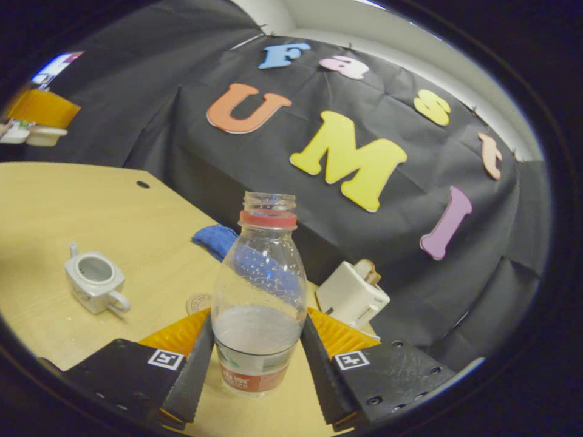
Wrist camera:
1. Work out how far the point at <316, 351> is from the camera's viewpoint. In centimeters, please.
8.3 centimeters
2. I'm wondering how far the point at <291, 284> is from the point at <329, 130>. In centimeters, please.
74.1 centimeters
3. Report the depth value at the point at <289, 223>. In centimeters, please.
11.1 centimeters
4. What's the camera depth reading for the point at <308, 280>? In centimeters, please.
71.1 centimeters
